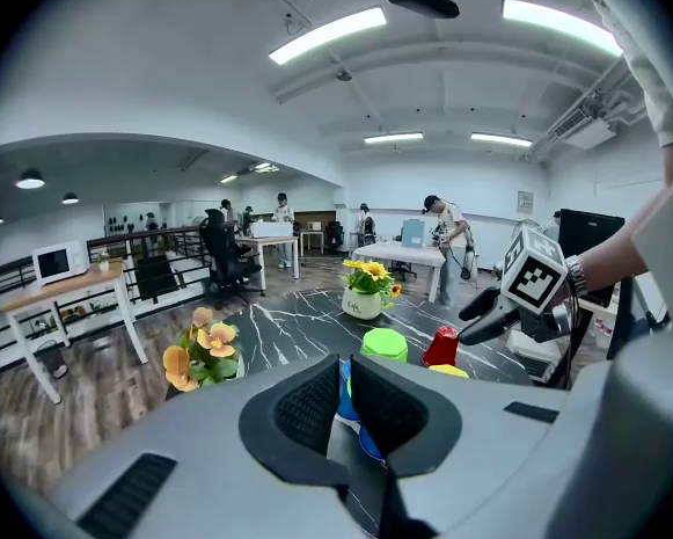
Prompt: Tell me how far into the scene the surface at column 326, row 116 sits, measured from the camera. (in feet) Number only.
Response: 10.9

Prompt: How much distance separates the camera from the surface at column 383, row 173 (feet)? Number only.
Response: 15.2

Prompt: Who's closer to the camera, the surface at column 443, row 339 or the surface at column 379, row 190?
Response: surface at column 443, row 339

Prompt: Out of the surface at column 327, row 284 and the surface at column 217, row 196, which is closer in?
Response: surface at column 327, row 284

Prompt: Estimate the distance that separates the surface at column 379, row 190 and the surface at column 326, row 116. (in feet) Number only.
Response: 8.1

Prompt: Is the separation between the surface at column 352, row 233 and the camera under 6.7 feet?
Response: No

